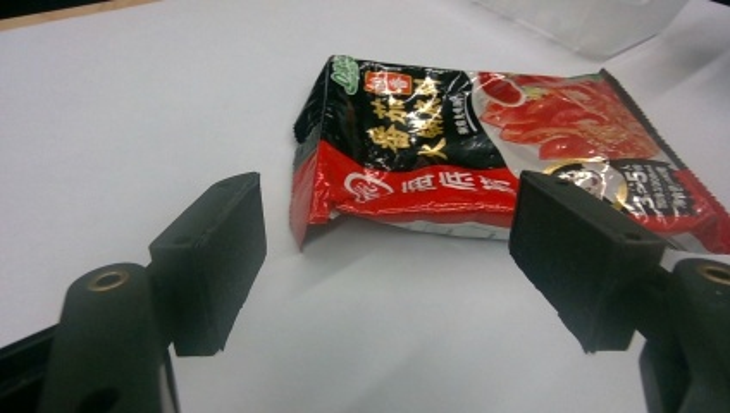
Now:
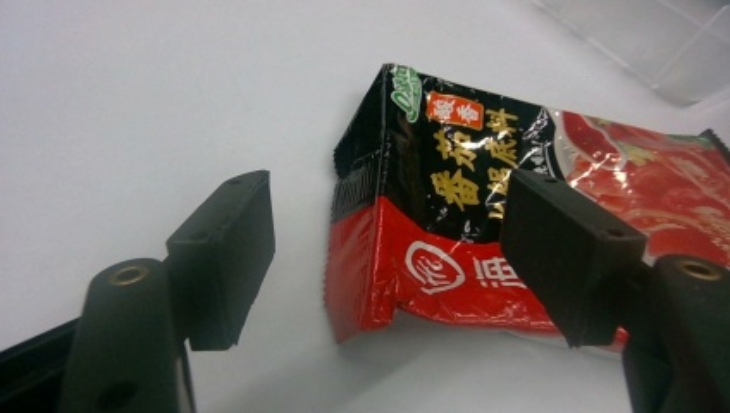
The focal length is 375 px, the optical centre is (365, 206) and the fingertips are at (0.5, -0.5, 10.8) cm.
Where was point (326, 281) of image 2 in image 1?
[291, 211]
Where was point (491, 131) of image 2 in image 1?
[419, 95]
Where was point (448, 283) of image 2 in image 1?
[378, 194]
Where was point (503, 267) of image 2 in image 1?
[422, 181]
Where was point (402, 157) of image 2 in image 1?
[342, 119]
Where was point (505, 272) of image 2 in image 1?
[424, 184]
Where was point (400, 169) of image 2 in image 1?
[339, 126]
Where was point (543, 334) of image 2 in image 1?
[451, 219]
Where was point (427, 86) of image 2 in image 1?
[364, 68]
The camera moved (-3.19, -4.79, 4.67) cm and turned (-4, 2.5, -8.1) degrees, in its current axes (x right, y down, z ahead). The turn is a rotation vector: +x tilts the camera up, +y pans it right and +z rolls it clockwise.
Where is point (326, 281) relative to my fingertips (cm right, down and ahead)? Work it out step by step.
In image 1: (291, 211)
Lens distortion: small
With the camera's turn undone = (291, 211) rotated by (4, -2.5, 8.1) degrees = (276, 173)
Parallax in y = 173 - 281 = -108 px
Pixels from centre = 173 - 206 = -33 px
Depth = (focal length * move down - pixels from centre * move ahead) / parallax = (375 * (-4.79) - (-33) * 4.67) / (-108) = (-1796.25 - (-154.11)) / (-108) = -1642.14 / (-108) = 15.2 cm
Right of the camera = (x - centre x) * depth / focal length = (326 - 365) * 15.2 / 375 = -1.6 cm
Down from the camera = (y - centre y) * depth / focal length = (281 - 206) * 15.2 / 375 = 3.0 cm
Offset = (right, down, depth) - fingertips = (-1.6, 3.0, 15.2) - (0.5, -0.5, 10.8) = (-2.1, 3.5, 4.4) cm
Would closing now pinch that exact spot? no
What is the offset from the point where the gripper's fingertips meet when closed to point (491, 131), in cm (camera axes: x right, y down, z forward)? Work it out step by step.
In image 1: (419, 95)
Lens distortion: small
With the camera's turn undone = (419, 95) rotated by (4, -2.5, 8.1) degrees = (421, 75)
Parallax in x = 421 - 491 = -70 px
Pixels from centre = 421 - 365 = 56 px
Depth = (focal length * move right - pixels from centre * move ahead) / parallax = (375 * (-3.19) - 56 * 4.67) / (-70) = (-1196.25 - 261.52) / (-70) = -1457.77 / (-70) = 20.8 cm
Right of the camera = (x - centre x) * depth / focal length = (491 - 365) * 20.8 / 375 = 7.0 cm
Down from the camera = (y - centre y) * depth / focal length = (131 - 206) * 20.8 / 375 = -4.2 cm
Offset = (right, down, depth) - fingertips = (7.0, -4.2, 20.8) - (0.5, -0.5, 10.8) = (6.5, -3.7, 10.0) cm
Would closing now pinch that exact spot? no
